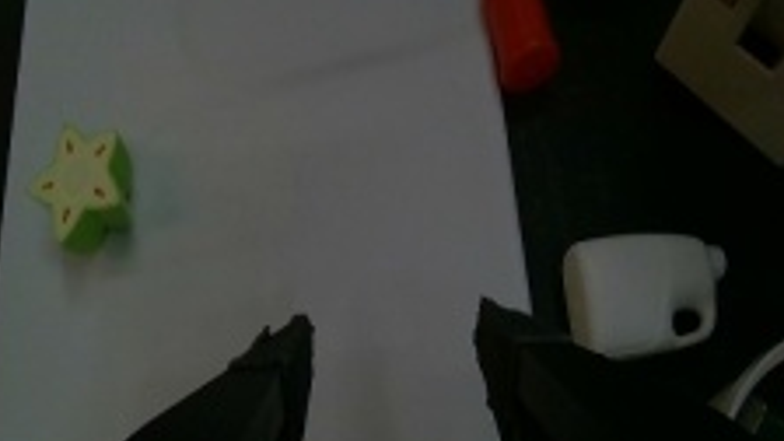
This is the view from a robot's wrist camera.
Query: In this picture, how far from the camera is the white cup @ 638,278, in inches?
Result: roughly 9.5 inches
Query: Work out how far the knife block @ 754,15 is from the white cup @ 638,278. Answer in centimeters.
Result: roughly 10.5 centimeters
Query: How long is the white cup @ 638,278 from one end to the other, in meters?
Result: roughly 0.064 meters
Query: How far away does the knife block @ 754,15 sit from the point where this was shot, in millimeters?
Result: roughly 246 millimeters
